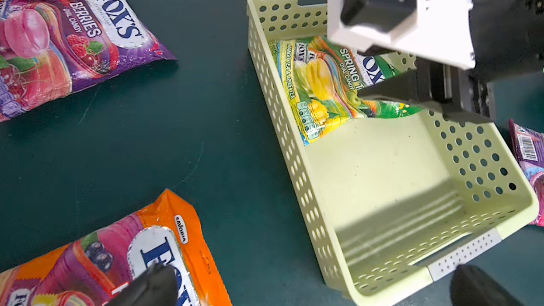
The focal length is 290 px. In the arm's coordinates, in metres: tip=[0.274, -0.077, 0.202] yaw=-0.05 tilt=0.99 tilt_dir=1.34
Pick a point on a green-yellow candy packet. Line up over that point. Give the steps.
Green-yellow candy packet: pixel (321, 88)
Spot straight below the gripper: (255, 285)
Error right in the picture ≈ 0.054 m
Error up in the picture ≈ 0.185 m
Picture right, in the arm's axes = (cos(yaw), sin(yaw)) = (cos(-0.05), sin(-0.05)) = (0.999, -0.050)
Picture up, in the arm's axes = (-sin(yaw), cos(yaw)) = (0.050, 0.999)
Move = error right · picture right + error up · picture up = 0.054 · (0.999, -0.050) + 0.185 · (0.050, 0.999) = (0.063, 0.182) m
Goal = tip + move = (0.274, -0.077) + (0.063, 0.182) = (0.337, 0.105) m
Distance to move = √(0.063² + 0.182²) = 0.193 m
Lined up before moving (within 0.02 m)? 0.193 ≥ 0.02, so no
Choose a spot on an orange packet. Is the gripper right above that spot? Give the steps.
Orange packet: pixel (81, 292)
Spot straight below the gripper: (255, 285)
Error right in the picture ≈ -0.123 m
Error up in the picture ≈ -0.005 m
Picture right, in the arm's axes = (cos(yaw), sin(yaw)) = (cos(-0.05), sin(-0.05)) = (0.999, -0.050)
Picture up, in the arm's axes = (-sin(yaw), cos(yaw)) = (0.050, 0.999)
Move = error right · picture right + error up · picture up = -0.123 · (0.999, -0.050) + (-0.005) · (0.050, 0.999) = (-0.123, 0.001) m
Goal = tip + move = (0.274, -0.077) + (-0.123, 0.001) = (0.151, -0.076) m
Distance to move = √((-0.123)² + 0.001²) = 0.123 m
Lined up (within 0.02 m)? 0.123 ≥ 0.02, so no
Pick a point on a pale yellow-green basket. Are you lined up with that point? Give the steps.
Pale yellow-green basket: pixel (389, 288)
Spot straight below the gripper: (255, 285)
Error right in the picture ≈ 0.085 m
Error up in the picture ≈ -0.003 m
Picture right, in the arm's axes = (cos(yaw), sin(yaw)) = (cos(-0.05), sin(-0.05)) = (0.999, -0.050)
Picture up, in the arm's axes = (-sin(yaw), cos(yaw)) = (0.050, 0.999)
Move = error right · picture right + error up · picture up = 0.085 · (0.999, -0.050) + (-0.003) · (0.050, 0.999) = (0.085, -0.007) m
Goal = tip + move = (0.274, -0.077) + (0.085, -0.007) = (0.359, -0.084) m
Distance to move = √(0.085² + (-0.007)²) = 0.085 m
Lined up (within 0.02 m)? 0.085 ≥ 0.02, so no
